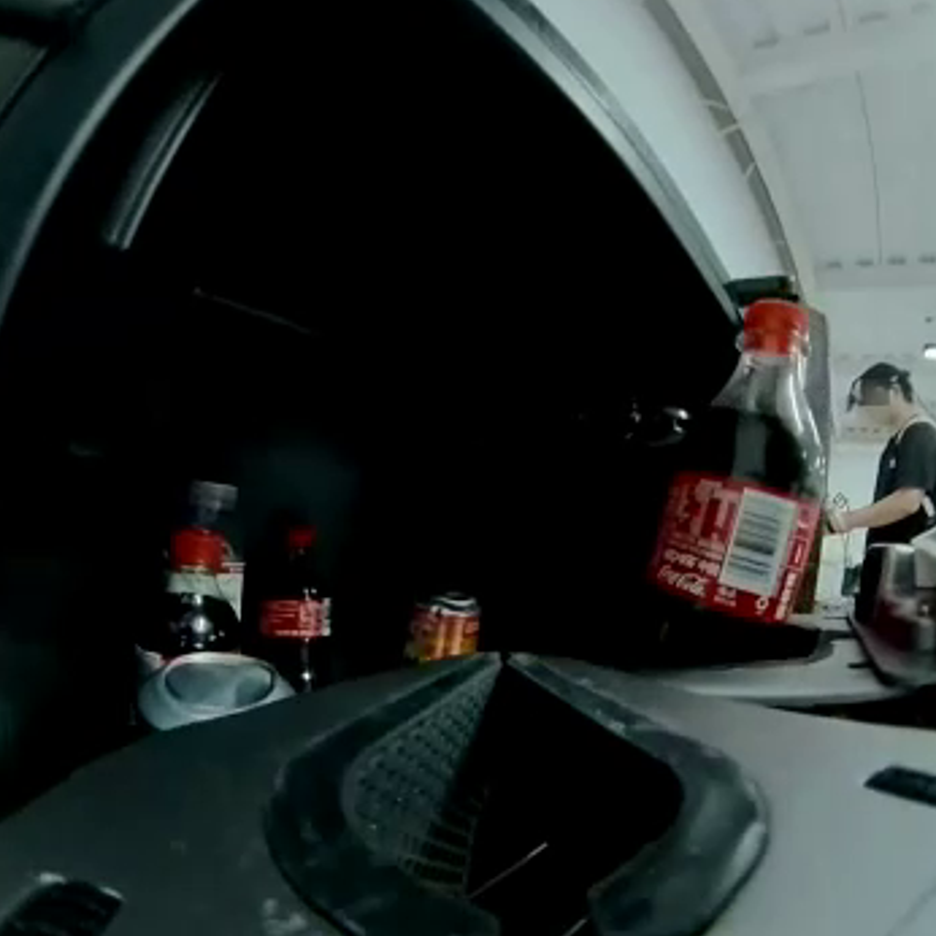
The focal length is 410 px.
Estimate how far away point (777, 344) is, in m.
0.142
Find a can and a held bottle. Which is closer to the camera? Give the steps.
Can: pixel (442, 628), depth ≈ 32.4 cm
Held bottle: pixel (750, 490), depth ≈ 12.0 cm
Depths: 12.0 < 32.4
Answer: held bottle
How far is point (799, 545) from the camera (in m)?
0.115
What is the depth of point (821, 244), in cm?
210.2
